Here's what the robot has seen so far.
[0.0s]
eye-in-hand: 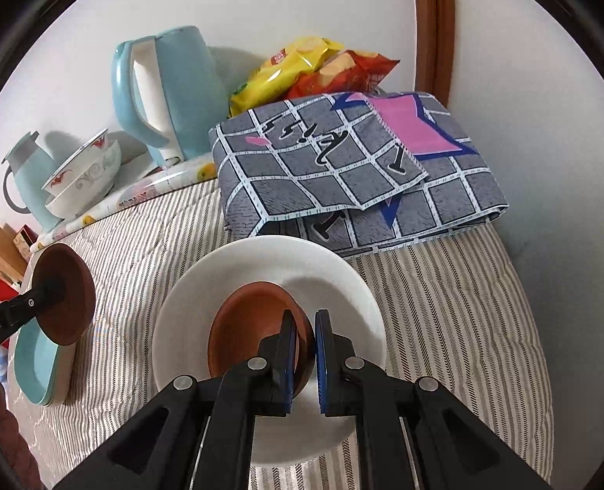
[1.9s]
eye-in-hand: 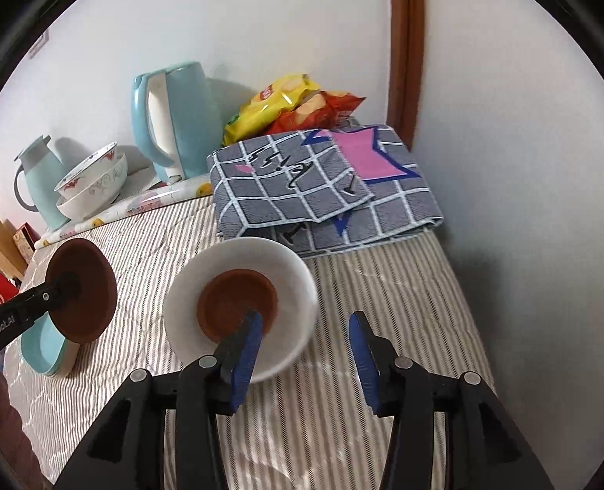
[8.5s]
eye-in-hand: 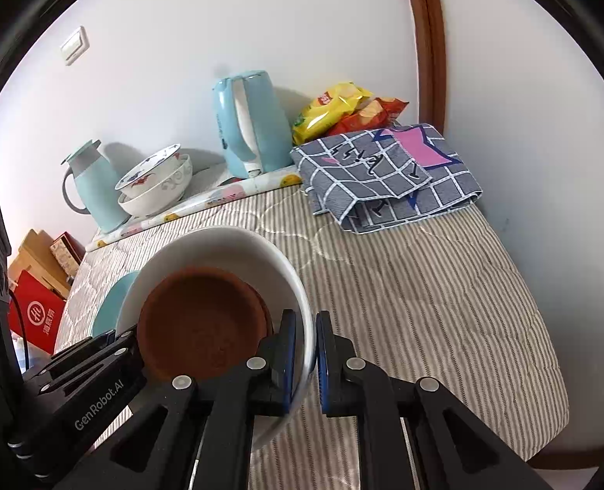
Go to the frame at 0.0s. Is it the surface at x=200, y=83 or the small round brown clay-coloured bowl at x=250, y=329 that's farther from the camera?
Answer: The surface at x=200, y=83
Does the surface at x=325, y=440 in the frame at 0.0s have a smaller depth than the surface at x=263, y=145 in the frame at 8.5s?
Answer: Yes
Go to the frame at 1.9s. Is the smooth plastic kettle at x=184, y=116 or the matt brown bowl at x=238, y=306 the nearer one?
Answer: The matt brown bowl
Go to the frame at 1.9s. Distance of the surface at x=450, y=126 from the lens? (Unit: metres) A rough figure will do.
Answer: 0.32 metres
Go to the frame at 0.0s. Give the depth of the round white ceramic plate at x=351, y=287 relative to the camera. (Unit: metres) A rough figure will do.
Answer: 0.12 metres
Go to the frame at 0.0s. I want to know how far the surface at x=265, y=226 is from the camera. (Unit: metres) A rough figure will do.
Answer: 0.15 metres
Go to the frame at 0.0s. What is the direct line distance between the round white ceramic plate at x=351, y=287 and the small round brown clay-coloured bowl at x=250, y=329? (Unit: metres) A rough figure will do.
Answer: 0.06 metres
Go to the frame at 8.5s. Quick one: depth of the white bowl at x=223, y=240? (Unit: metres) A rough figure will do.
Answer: 0.14 metres
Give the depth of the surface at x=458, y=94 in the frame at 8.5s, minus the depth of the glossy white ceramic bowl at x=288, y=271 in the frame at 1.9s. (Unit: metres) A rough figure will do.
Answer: 0.18 metres
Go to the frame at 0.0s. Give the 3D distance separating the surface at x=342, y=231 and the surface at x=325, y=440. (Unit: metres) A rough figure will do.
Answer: 0.15 metres
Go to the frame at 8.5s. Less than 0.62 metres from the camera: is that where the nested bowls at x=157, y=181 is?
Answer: Yes
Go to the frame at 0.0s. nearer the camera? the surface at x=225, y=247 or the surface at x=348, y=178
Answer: The surface at x=225, y=247
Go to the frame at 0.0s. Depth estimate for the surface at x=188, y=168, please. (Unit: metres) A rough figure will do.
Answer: 0.26 metres
